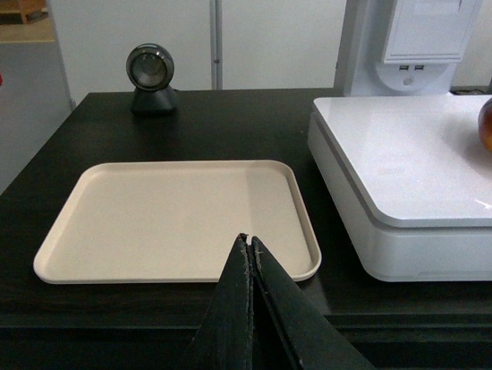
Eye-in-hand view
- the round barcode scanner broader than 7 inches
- nope
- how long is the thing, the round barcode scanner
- 5.3 inches
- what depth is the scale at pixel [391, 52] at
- 21.6 inches
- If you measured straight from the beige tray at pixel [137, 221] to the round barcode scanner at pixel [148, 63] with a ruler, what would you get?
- 14.0 inches
